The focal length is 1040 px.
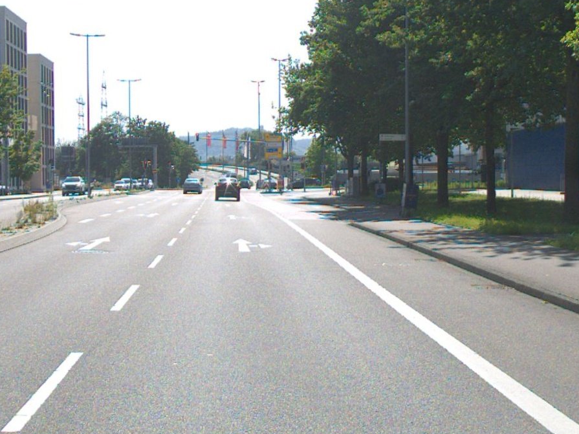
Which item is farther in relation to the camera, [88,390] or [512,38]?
[512,38]

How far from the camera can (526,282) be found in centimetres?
1542

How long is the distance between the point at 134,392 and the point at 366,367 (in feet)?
6.93

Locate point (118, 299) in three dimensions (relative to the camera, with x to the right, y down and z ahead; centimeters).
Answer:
(-224, 103, 1366)

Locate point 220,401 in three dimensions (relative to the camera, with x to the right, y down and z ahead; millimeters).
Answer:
(-496, 1262, 7522)

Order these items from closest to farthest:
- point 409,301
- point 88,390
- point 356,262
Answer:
point 88,390 → point 409,301 → point 356,262

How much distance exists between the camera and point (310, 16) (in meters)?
60.2

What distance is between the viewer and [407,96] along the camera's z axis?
154ft

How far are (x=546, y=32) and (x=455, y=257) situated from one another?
16.4 metres

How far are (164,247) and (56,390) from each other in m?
16.1

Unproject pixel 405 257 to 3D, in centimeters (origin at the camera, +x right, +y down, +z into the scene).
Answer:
(237, 78, 2152)

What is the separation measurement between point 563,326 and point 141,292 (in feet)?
19.1

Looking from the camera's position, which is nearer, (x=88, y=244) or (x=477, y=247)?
(x=477, y=247)

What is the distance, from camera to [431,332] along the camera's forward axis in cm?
1095

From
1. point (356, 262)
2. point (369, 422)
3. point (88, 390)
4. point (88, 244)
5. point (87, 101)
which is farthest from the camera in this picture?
point (87, 101)

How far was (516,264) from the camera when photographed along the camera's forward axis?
18063 mm

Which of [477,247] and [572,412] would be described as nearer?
[572,412]

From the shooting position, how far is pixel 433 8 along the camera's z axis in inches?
1287

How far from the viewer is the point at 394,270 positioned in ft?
60.0

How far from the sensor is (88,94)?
2670 inches

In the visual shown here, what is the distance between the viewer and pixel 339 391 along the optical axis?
7.78 metres

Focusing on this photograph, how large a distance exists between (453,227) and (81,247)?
37.7ft

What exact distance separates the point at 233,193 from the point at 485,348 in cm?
6714
